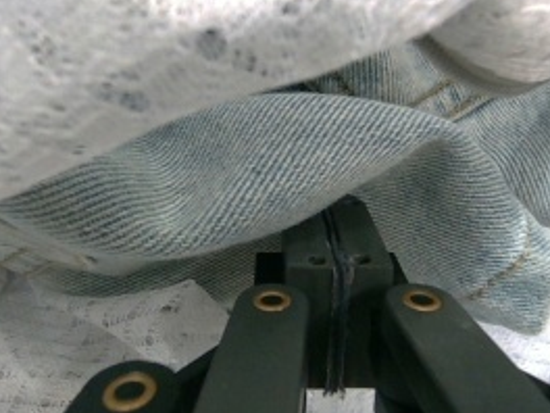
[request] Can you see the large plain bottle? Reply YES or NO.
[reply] NO
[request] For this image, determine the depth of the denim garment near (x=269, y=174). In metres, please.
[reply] Roughly 0.098 metres.
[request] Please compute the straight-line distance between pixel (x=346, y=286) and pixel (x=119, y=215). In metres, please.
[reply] Just about 0.046 metres.
